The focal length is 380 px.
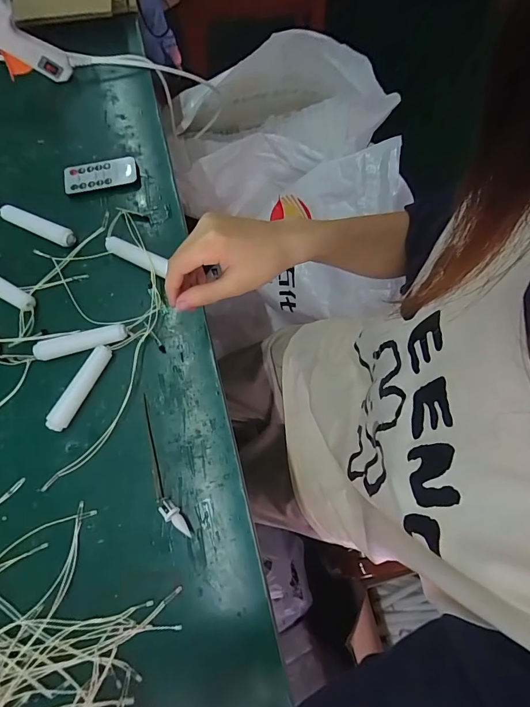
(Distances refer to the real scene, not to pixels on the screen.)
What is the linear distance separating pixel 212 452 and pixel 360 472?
0.550ft

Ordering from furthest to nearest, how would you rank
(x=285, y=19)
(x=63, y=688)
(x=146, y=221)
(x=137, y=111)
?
(x=285, y=19) > (x=137, y=111) > (x=146, y=221) > (x=63, y=688)

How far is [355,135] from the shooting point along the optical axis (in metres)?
0.797

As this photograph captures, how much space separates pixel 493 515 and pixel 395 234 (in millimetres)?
290

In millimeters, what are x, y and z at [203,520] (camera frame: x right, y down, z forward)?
(-56, 152, 348)

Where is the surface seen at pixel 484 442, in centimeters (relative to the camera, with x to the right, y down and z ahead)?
(12.9, 5.2, 22.4)

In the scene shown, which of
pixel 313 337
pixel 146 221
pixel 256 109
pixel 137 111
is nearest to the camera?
pixel 146 221

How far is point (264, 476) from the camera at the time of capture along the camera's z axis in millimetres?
647

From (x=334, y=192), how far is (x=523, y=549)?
0.575 meters

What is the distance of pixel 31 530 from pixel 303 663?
0.813 meters

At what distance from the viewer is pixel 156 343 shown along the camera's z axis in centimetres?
39.2

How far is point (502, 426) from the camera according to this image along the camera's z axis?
8.45 inches

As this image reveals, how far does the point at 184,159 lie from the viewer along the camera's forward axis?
2.523ft

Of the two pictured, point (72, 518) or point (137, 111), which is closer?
point (72, 518)

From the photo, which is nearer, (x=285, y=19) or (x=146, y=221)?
(x=146, y=221)

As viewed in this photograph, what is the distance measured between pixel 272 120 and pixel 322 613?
1.078m

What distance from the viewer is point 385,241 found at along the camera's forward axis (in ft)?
1.321

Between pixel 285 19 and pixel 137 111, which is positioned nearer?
pixel 137 111

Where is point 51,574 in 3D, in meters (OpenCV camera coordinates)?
(-0.189, 0.196, 0.337)

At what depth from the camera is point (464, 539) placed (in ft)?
0.754

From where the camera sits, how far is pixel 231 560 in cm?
33.6

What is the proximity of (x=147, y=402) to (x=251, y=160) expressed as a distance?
52.1 centimetres

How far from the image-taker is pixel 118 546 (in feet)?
1.124
